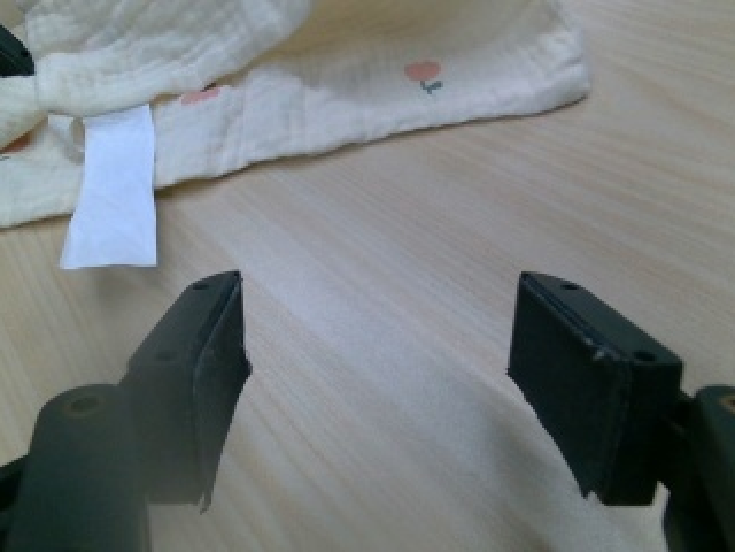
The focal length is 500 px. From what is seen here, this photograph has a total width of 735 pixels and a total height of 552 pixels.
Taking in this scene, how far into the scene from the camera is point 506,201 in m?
0.164

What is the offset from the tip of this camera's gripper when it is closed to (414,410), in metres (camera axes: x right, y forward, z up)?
(0.011, 0.018, -0.028)

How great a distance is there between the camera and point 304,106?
0.201 m

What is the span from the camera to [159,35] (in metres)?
0.220

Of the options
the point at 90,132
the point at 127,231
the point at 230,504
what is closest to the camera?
the point at 230,504

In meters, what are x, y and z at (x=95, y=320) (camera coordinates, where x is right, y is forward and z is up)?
(-0.090, 0.160, -0.015)

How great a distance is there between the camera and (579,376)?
0.078 m

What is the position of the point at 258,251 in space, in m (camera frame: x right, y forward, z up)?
(-0.037, 0.166, 0.008)

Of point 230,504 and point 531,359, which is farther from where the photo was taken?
point 230,504

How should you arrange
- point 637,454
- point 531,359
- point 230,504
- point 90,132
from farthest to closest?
point 90,132 → point 230,504 → point 531,359 → point 637,454

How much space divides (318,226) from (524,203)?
0.221 feet

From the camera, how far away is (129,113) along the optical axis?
0.698ft

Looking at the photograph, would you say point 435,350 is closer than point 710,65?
Yes

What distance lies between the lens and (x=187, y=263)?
0.549 feet

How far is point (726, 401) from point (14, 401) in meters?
0.177

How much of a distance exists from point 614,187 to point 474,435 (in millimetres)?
91

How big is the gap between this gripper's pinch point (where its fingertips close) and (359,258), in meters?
0.048

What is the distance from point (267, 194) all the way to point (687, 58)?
16.0 cm

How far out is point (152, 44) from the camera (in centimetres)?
22.1

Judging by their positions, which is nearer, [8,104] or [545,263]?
[545,263]

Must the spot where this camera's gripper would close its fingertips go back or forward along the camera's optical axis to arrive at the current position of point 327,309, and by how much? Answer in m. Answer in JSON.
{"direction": "forward", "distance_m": 0.038}

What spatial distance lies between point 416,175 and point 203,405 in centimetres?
12.5

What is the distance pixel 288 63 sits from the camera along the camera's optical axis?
0.220m

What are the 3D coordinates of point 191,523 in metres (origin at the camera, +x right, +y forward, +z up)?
(-0.044, 0.122, -0.062)

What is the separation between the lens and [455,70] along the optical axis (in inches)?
7.99

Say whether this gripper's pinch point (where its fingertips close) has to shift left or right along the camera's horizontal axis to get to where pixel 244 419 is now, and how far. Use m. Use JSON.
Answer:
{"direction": "left", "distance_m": 0.035}

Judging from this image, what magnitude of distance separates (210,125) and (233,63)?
1.37 inches
